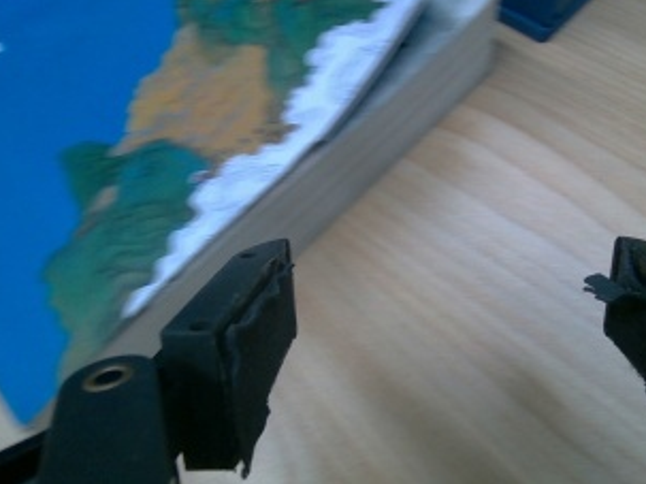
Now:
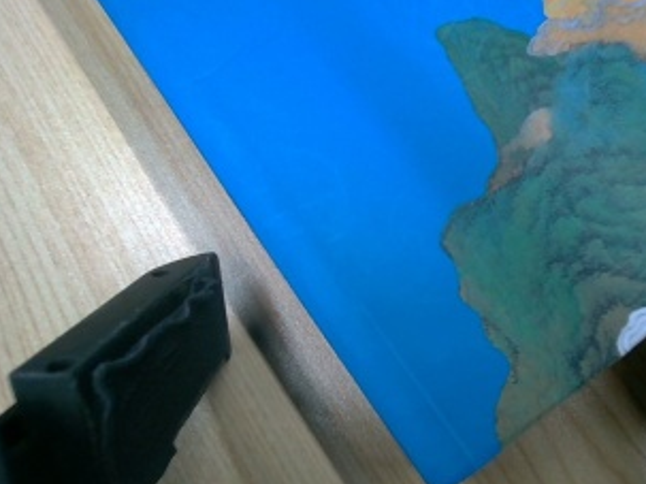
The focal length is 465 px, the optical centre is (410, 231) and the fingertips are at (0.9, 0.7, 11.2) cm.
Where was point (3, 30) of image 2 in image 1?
out of view
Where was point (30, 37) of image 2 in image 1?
out of view
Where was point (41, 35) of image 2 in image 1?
out of view
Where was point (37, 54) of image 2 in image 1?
out of view
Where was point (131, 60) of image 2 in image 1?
out of view
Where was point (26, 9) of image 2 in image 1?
out of view
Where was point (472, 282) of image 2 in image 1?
[55, 294]
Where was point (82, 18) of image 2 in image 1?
out of view
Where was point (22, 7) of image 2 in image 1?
out of view
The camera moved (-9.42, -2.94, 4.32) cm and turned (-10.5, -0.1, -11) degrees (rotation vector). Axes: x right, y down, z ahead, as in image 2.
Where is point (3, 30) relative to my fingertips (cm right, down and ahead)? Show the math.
Same point in image 1: out of view, so can't triangulate
Depth by eye ~ 12.2 cm
Right of the camera = (x - centre x) * depth / focal length = (3 - 410) * 12.2 / 465 = -10.7 cm
Down from the camera = (y - centre y) * depth / focal length = (30 - 231) * 12.2 / 465 = -5.3 cm
From the fingertips = (right, down, depth) - fingertips = (-10.7, -5.3, 12.2) - (0.9, 0.7, 11.2) = (-11.6, -6.0, 1.0) cm
Would closing now pinch that exact spot? no
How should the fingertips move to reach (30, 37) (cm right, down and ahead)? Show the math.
Same point in image 1: out of view, so can't triangulate
Depth by eye ~ 12.1 cm
Right of the camera = (x - centre x) * depth / focal length = (30 - 410) * 12.1 / 465 = -9.9 cm
Down from the camera = (y - centre y) * depth / focal length = (37 - 231) * 12.1 / 465 = -5.0 cm
From the fingertips = (right, down, depth) - fingertips = (-9.9, -5.0, 12.1) - (0.9, 0.7, 11.2) = (-10.8, -5.7, 0.9) cm
Would closing now pinch that exact spot? no
